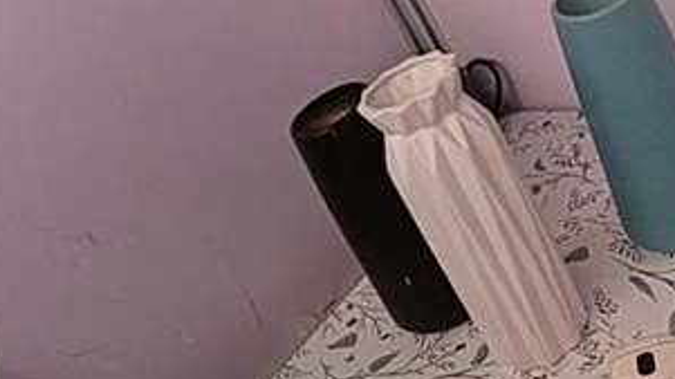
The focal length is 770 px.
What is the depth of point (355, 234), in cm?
60.6
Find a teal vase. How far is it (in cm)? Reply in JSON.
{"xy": [653, 133], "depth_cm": 49.0}
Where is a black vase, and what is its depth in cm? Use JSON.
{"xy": [344, 151], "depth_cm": 56.3}
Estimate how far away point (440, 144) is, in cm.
46.0
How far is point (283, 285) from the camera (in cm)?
81.3
